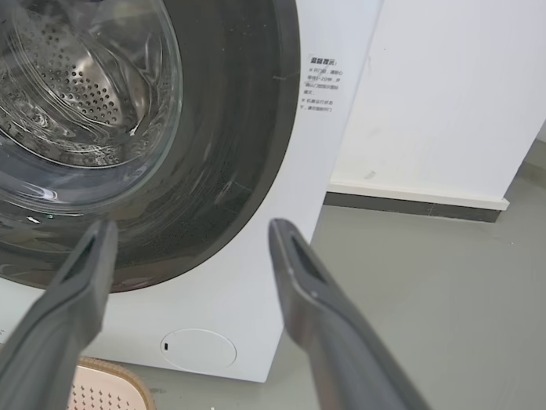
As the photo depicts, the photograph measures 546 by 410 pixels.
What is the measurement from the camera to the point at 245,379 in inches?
24.12

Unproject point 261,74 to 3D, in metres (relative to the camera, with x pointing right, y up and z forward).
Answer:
(-0.010, 0.100, 0.305)

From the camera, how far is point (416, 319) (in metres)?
0.83

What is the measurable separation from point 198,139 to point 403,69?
2.405 ft

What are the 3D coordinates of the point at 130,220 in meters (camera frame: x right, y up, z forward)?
(-0.154, -0.017, 0.400)

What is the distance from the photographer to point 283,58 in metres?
0.29

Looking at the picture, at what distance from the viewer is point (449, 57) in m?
0.94

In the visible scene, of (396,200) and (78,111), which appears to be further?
(396,200)

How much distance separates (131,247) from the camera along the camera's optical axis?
15.95 inches

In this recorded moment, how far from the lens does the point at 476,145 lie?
1066 millimetres

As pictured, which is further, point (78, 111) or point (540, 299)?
point (540, 299)

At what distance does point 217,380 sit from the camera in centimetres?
63.0

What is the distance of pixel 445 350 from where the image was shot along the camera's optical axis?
78.1 centimetres

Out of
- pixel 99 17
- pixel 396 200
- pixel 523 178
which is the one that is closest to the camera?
pixel 99 17

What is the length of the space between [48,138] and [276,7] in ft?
1.00

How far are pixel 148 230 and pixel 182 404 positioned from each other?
1.109ft

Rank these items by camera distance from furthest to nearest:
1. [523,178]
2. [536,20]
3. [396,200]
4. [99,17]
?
[523,178], [396,200], [536,20], [99,17]

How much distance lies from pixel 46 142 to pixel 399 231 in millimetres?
901

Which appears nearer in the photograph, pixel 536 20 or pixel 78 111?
pixel 78 111

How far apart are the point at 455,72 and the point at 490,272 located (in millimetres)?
462

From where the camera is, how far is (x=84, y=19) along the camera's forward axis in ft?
1.16

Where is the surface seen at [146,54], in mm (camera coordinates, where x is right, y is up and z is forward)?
(-122, 148, 363)

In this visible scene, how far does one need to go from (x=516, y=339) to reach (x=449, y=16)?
65.8 cm
